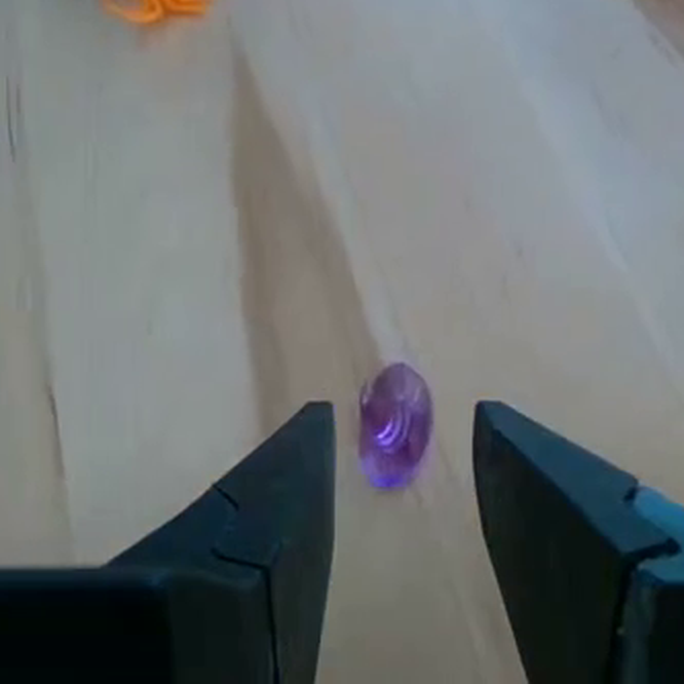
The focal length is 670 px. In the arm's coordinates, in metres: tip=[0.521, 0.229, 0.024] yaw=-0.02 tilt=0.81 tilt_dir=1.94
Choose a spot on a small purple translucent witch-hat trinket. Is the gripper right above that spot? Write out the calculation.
Small purple translucent witch-hat trinket: pixel (395, 424)
Where the gripper would land: (448, 453)
Error right in the image ≈ -0.010 m
Error up in the image ≈ 0.007 m
Image right, in the arm's axes = (cos(yaw), sin(yaw)) = (cos(-0.02), sin(-0.02)) = (1.000, -0.020)
Image up, in the arm's axes = (-sin(yaw), cos(yaw)) = (0.020, 1.000)
Move = error right * image right + error up * image up = -0.010 * (1.000, -0.020) + 0.007 * (0.020, 1.000) = (-0.010, 0.007) m
Target = tip + move = (0.521, 0.229) + (-0.010, 0.007) = (0.511, 0.236) m
Length of the move = sqrt((-0.010)^2 + 0.007^2) = 0.012 m
Lined up (within 0.02 m)? 0.012 < 0.02, so yes
